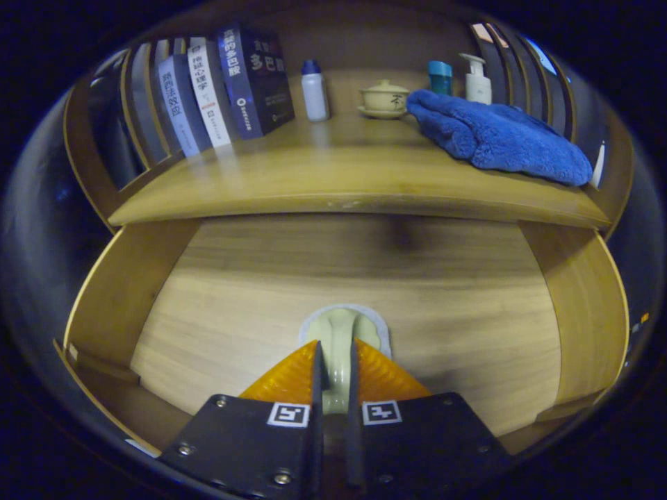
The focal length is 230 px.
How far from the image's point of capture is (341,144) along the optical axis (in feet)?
0.650

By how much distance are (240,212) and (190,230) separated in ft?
0.714

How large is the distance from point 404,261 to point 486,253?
0.109m

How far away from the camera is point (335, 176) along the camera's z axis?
148 millimetres

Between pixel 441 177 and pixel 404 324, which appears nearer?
pixel 441 177

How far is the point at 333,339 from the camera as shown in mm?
138

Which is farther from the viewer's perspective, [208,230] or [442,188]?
[208,230]

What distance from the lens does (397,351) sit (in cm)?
16.8

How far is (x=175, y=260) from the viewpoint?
0.884ft

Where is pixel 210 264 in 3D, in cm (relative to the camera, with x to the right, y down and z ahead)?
(-15.8, 2.1, 26.3)

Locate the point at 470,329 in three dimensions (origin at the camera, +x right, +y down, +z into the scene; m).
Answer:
(0.125, 0.082, 0.169)

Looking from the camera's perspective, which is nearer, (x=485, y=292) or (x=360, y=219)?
(x=485, y=292)

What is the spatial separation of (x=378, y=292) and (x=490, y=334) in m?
0.123

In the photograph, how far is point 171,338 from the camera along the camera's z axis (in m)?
0.185

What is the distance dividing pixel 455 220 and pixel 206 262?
0.339m

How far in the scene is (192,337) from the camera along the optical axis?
18.7 centimetres

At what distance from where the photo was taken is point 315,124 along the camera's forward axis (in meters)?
0.286
